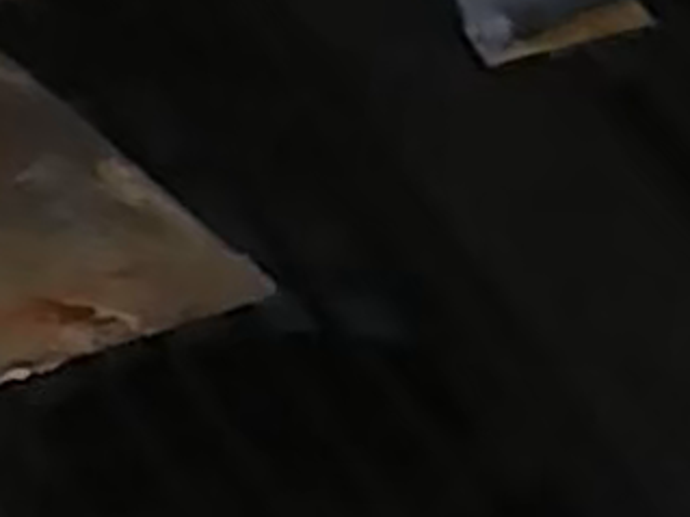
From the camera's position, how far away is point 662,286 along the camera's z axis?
53.8 centimetres

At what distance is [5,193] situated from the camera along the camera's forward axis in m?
0.348

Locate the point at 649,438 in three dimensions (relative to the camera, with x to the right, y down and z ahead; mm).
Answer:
(88, 52, 514)

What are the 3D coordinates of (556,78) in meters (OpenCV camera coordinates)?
(0.068, -0.059, 0.560)

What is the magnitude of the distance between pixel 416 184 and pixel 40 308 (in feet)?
0.778

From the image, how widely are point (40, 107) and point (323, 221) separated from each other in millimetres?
182

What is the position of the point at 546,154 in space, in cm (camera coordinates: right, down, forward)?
(6.3, -3.3, 55.1)

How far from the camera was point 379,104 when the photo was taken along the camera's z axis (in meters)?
0.555

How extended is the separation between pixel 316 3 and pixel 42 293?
0.263m

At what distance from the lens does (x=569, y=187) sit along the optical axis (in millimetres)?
548

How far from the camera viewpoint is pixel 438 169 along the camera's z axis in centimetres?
54.7

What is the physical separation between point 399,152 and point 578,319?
0.254 feet

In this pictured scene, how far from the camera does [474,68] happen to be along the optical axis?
0.559m

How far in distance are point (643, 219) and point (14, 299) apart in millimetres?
270

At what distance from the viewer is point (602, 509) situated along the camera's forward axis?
502 millimetres

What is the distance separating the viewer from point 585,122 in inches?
21.91

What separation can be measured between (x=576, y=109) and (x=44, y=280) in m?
0.267

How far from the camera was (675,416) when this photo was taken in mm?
519
